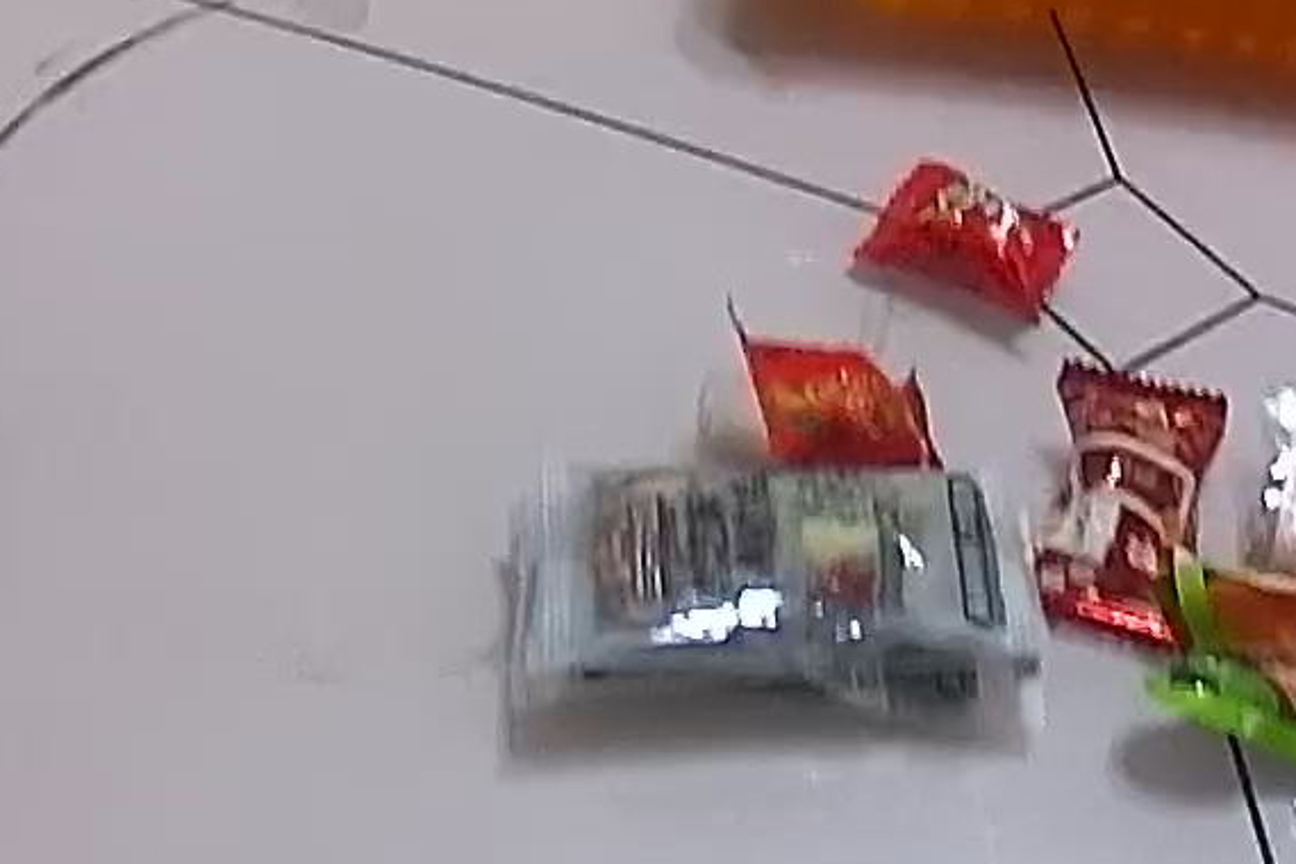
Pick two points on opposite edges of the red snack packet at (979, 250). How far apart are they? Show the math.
Real size ≈ 4.0 cm
Edges: (884, 205), (1053, 286)
Apparent size = √((1053 - 884)² + (286 - 205)²) = 187 px
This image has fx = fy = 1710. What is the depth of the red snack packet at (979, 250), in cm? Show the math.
Distance from the camera = focal length × real size / apparent size = 1710 × 4.0 / 187 = 36.6 cm
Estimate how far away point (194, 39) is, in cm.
38.4
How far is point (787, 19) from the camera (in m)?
0.410
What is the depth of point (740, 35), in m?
0.402
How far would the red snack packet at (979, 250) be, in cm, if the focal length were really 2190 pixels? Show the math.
Distance from the camera = focal length × real size / apparent size = 2190 × 4.0 / 187 = 46.8 cm
